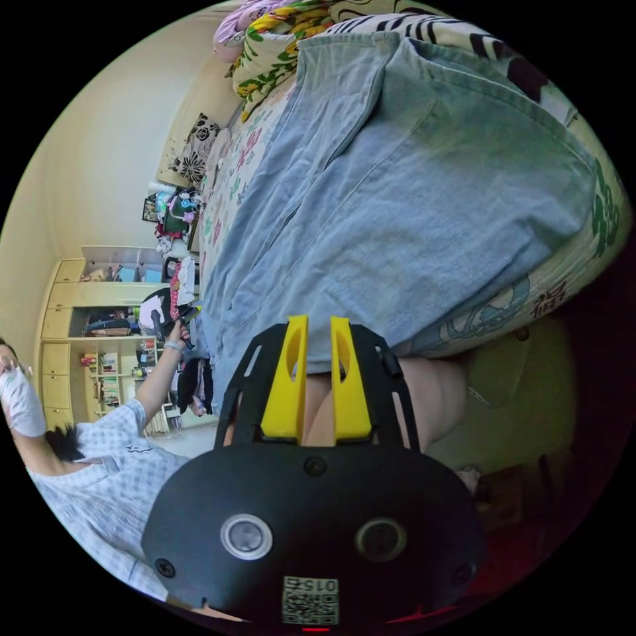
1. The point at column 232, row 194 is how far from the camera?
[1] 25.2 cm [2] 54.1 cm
2
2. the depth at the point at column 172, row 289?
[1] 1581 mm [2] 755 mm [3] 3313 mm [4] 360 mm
1
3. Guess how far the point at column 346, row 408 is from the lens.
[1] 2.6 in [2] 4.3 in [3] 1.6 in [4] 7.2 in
1
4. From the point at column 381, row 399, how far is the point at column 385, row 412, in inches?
0.2 in
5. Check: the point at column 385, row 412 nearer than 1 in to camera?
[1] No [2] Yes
1
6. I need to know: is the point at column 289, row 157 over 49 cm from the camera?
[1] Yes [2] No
2
